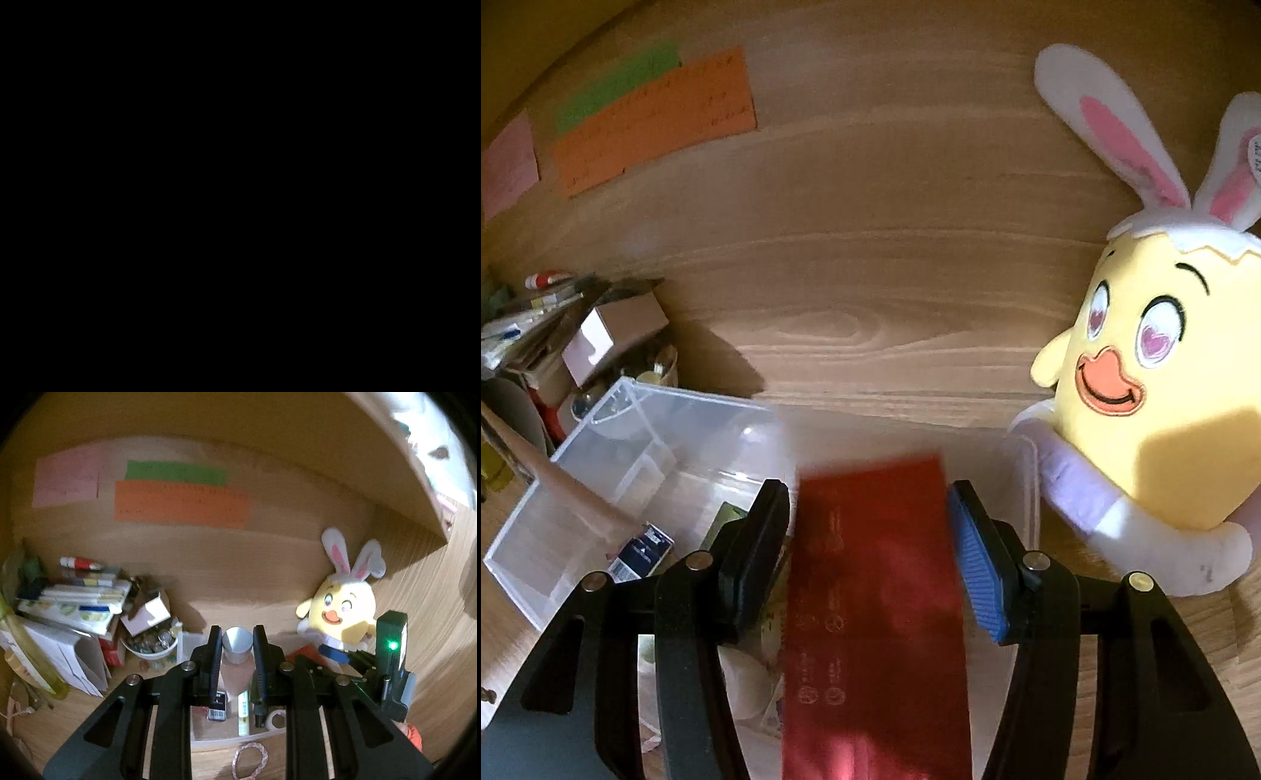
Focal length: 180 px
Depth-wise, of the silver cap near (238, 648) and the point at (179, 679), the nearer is the point at (179, 679).
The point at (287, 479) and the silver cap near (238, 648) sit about 27.2 centimetres from each other.
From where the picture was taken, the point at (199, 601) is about 34.3 centimetres away.
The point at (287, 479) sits 25.9 centimetres from the camera.
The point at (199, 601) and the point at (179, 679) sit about 27.9 centimetres from each other.
